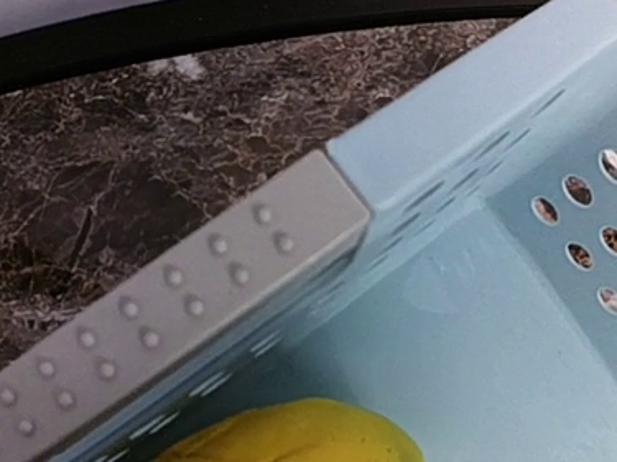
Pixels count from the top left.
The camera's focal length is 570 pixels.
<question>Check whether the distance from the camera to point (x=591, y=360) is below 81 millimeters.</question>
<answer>No.</answer>
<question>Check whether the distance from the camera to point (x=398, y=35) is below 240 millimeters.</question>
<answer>Yes.</answer>
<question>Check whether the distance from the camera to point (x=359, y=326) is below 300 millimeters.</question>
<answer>Yes.</answer>
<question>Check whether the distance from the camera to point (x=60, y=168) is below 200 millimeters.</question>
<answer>Yes.</answer>
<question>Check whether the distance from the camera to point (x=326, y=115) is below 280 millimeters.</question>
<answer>Yes.</answer>
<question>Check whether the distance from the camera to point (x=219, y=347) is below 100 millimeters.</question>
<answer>Yes.</answer>
